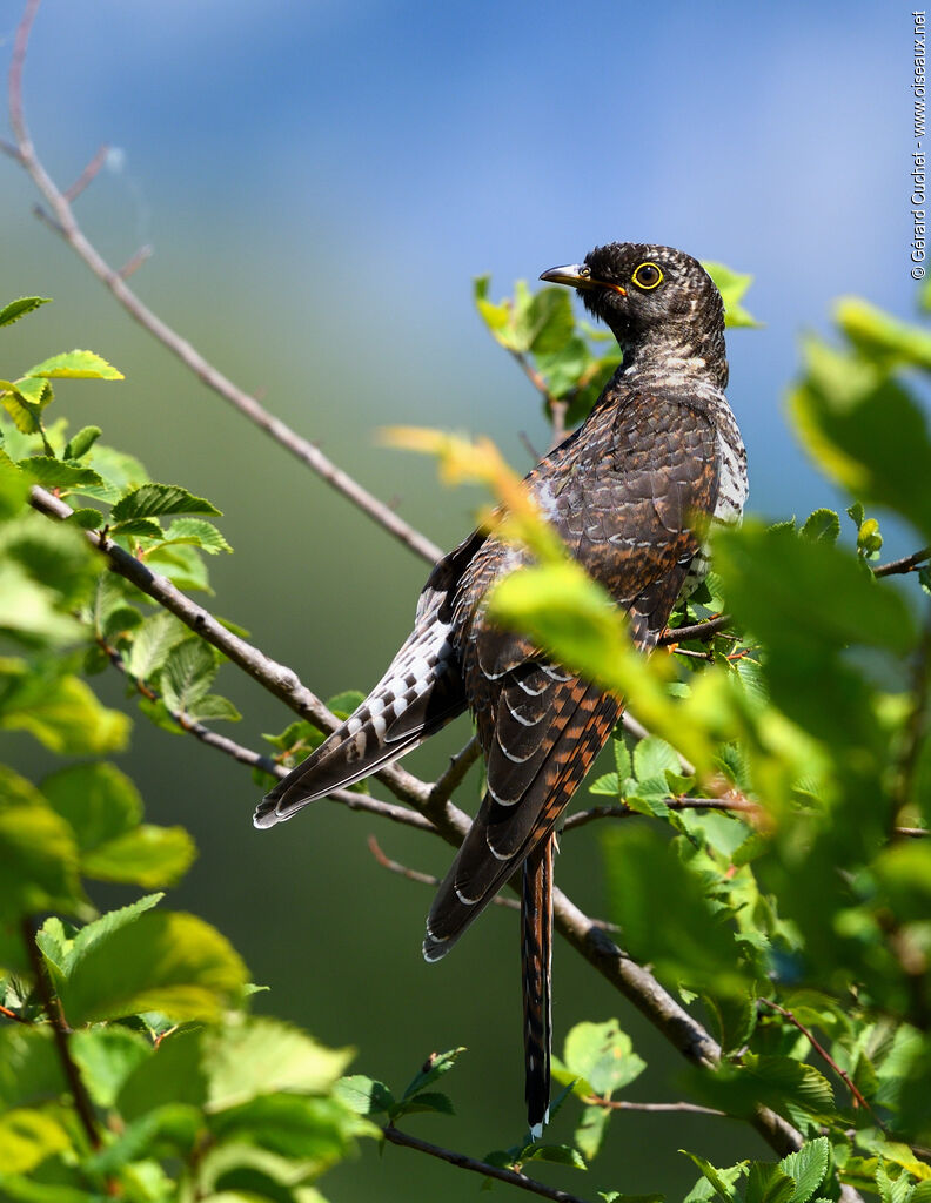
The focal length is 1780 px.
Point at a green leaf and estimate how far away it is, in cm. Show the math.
Pixel: (806, 591)
Edge pixels: (716, 552), (913, 634)
Apparent span = sqrt((913 - 716)^2 + (634 - 552)^2) = 213 px
Physical span ≈ 5.7 cm
Depth = focal length * physical span / apparent span = 1780 * 5.7 / 213 = 47.6 cm
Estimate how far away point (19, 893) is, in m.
0.483
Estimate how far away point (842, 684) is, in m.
0.477
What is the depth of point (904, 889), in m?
0.469
